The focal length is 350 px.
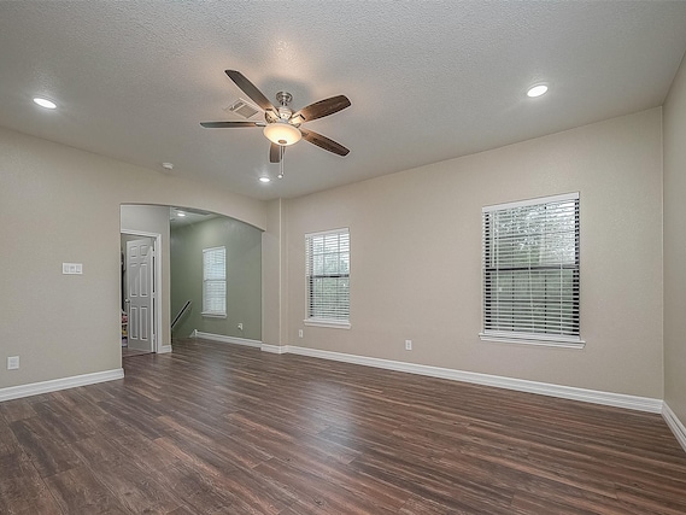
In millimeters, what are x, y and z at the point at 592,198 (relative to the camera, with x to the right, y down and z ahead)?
(2577, -610, 3559)

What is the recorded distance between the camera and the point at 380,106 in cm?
321

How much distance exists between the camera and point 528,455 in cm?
247

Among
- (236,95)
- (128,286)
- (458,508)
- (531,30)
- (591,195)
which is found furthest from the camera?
(128,286)

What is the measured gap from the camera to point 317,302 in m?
6.14

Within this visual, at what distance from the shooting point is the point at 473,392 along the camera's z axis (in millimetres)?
3901

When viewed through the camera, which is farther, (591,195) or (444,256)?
(444,256)

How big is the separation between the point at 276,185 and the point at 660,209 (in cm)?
480

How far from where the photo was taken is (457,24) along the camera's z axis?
2.19 metres

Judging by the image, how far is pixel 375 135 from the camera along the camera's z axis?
12.5ft

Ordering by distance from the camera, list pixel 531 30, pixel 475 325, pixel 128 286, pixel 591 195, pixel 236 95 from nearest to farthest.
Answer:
pixel 531 30 → pixel 236 95 → pixel 591 195 → pixel 475 325 → pixel 128 286

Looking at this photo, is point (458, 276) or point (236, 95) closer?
point (236, 95)

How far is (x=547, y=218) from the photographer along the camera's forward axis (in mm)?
3841

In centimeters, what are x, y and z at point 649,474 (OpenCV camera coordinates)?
(196, 139, 221)

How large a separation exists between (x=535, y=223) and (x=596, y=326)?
1.22 m

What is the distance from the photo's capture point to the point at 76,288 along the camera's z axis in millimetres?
4342

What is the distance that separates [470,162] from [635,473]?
134 inches

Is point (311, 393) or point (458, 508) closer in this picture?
point (458, 508)

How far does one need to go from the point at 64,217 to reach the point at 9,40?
2.44 meters

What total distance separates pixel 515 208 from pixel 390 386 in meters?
2.59

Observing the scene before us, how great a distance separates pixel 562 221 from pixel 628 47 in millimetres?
1766

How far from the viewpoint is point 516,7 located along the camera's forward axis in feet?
6.76

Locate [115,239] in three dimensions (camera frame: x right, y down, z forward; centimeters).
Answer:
(-307, -24, 470)
